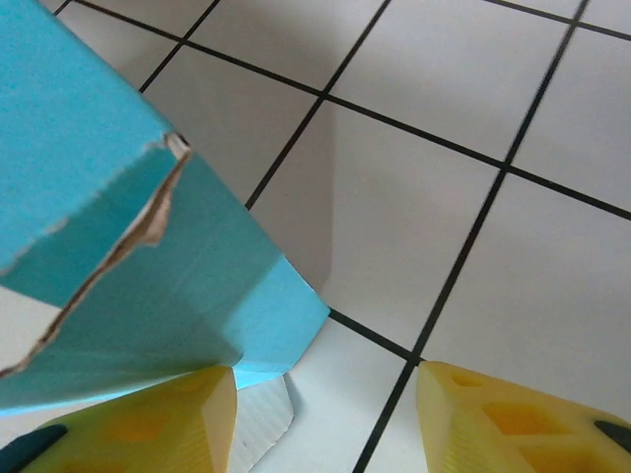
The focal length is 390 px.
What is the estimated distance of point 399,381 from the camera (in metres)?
0.156

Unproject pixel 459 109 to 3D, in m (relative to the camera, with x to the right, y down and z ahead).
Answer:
(0.074, -0.067, 0.197)

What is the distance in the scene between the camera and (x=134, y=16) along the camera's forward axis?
250mm

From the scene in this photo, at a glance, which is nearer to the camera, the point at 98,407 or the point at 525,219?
the point at 98,407

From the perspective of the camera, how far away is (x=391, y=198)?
184 millimetres

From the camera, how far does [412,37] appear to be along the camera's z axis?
217 millimetres

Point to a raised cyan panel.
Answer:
(119, 247)

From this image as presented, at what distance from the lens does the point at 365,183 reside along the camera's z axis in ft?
0.618

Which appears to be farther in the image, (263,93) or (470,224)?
(263,93)

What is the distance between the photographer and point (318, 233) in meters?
0.182

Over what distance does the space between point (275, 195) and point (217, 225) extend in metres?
0.132

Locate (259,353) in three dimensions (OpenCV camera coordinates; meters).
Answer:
(-0.016, 0.033, 0.115)

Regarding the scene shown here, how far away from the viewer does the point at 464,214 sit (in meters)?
0.178

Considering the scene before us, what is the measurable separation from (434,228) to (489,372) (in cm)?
6.4

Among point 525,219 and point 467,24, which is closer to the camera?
point 525,219

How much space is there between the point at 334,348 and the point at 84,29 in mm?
257

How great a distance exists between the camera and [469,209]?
178 mm

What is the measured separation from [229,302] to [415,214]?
0.122 meters
